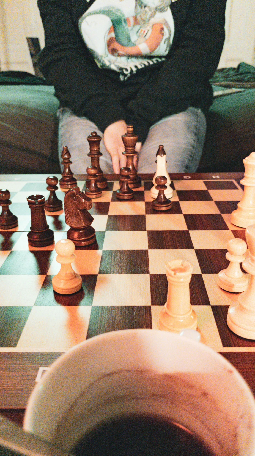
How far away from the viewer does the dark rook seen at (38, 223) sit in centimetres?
Approximately 48.8 cm.
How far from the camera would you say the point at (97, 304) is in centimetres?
Close to 39.1 cm.
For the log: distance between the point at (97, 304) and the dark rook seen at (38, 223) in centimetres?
About 13.2 cm.
